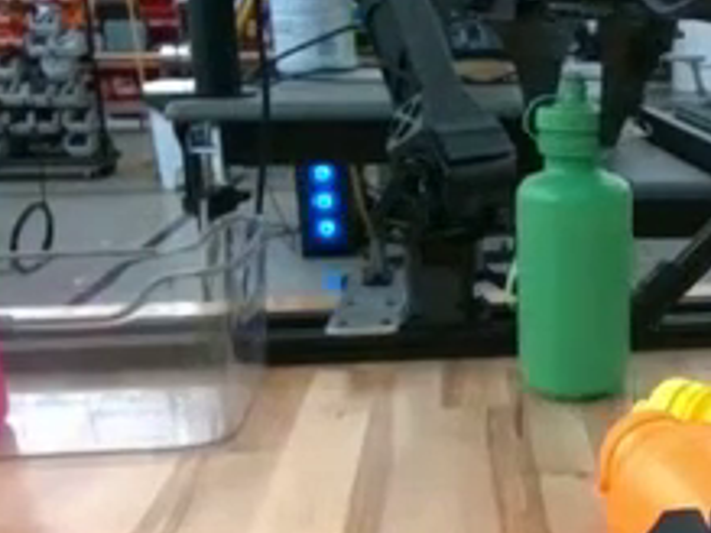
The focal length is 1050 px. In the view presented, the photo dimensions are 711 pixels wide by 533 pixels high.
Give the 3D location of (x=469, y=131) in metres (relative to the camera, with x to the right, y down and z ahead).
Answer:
(0.079, -0.091, 0.724)

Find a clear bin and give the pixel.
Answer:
(141, 339)

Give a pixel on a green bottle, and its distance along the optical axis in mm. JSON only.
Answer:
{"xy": [573, 248], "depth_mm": 626}

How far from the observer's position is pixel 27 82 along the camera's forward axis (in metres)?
4.491

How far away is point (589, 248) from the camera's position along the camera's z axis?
0.625 meters

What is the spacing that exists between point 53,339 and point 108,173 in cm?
399.4

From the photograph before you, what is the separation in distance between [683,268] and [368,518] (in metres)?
0.351

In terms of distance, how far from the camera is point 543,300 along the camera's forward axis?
2.126 feet

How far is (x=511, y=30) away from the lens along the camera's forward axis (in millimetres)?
635

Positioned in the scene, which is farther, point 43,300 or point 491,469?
point 43,300

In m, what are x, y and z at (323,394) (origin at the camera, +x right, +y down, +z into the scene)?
(-0.019, 0.084, 0.707)

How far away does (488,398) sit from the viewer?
0.681 metres

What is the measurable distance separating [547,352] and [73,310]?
274 millimetres

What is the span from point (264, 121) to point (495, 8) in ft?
1.333

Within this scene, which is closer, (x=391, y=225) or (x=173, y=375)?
(x=173, y=375)

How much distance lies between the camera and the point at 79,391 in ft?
2.114

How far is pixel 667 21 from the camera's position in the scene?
0.594 m

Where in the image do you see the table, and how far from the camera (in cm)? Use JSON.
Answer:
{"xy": [365, 502], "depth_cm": 54.8}

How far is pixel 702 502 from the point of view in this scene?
402 millimetres
